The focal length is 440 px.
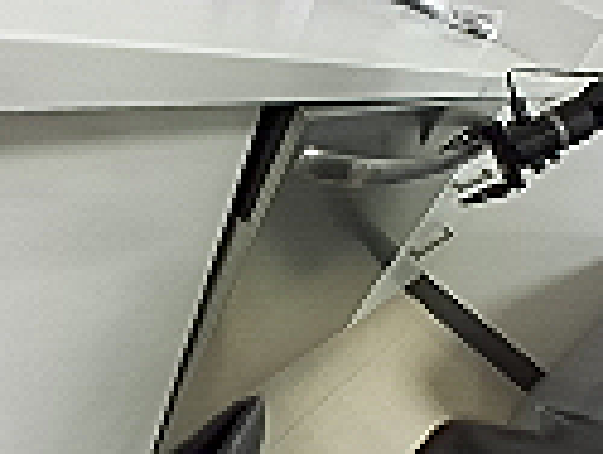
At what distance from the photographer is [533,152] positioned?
25.48 inches

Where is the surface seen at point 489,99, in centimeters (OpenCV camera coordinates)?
(31.6, -21.5, 72.0)

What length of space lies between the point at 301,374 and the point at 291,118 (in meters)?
0.929

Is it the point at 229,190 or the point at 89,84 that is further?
the point at 229,190

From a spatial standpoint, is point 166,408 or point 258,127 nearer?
point 258,127

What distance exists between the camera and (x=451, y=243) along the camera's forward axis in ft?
4.832

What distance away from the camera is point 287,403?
110.9cm

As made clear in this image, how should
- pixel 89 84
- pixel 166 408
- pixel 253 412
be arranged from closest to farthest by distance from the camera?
pixel 253 412 → pixel 89 84 → pixel 166 408

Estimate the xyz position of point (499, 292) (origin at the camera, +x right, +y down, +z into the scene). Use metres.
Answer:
(0.650, 0.214, 1.405)

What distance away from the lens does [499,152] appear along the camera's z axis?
664 millimetres

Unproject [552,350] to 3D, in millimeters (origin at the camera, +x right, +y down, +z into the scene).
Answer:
(791, 388, 1340)

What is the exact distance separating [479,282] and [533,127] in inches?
35.11

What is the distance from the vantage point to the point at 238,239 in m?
0.506

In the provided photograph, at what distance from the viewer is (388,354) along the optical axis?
53.15 inches

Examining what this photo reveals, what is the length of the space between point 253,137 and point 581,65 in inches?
43.97

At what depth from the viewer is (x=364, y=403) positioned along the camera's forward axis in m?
1.182

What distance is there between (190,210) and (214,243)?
0.232 ft

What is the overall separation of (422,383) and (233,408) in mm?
1316

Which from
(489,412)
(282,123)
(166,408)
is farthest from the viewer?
(489,412)

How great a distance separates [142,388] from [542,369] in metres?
1.259

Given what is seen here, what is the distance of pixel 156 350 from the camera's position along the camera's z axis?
1.856ft

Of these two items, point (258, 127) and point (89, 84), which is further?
point (258, 127)

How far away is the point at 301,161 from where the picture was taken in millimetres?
454
